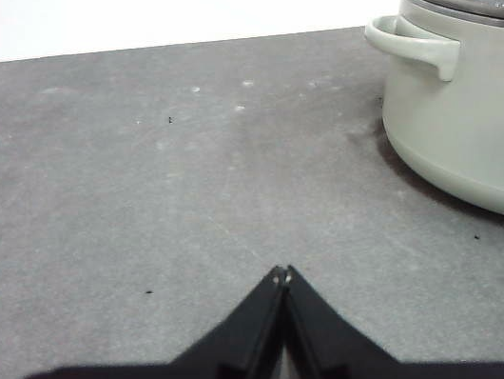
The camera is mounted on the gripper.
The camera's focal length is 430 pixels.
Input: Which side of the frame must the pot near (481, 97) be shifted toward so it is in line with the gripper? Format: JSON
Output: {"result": "left"}
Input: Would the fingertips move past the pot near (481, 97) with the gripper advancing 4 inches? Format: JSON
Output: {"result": false}
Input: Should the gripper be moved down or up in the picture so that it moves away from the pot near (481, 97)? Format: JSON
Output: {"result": "down"}
